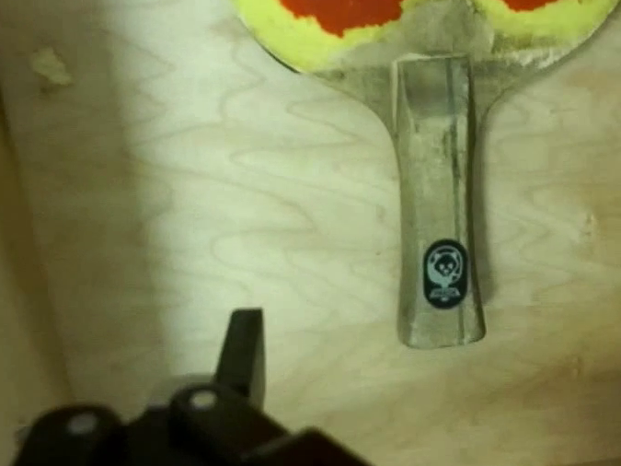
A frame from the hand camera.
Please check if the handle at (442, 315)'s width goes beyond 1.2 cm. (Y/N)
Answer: Y
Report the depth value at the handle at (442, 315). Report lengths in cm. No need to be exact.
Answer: 25 cm
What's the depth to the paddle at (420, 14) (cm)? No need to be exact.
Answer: 22 cm
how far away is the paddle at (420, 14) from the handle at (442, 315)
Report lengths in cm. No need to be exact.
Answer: 11 cm
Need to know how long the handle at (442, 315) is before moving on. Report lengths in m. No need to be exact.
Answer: 0.11 m
